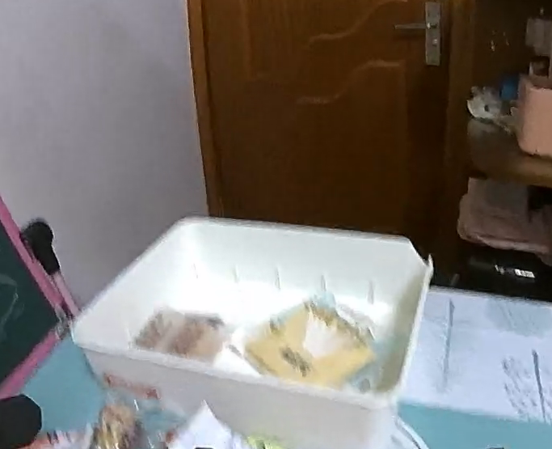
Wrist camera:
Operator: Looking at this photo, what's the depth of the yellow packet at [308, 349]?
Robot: 47.2 centimetres.
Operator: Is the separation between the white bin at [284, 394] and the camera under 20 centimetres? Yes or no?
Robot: No.
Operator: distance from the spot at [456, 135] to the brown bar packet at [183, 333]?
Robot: 119.1 centimetres.
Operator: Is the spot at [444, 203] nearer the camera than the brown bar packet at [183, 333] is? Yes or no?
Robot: No.
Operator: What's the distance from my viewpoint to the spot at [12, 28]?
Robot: 94.9 centimetres.
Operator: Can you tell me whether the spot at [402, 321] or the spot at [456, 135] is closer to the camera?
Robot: The spot at [402, 321].
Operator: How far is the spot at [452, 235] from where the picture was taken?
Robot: 152.8 centimetres.
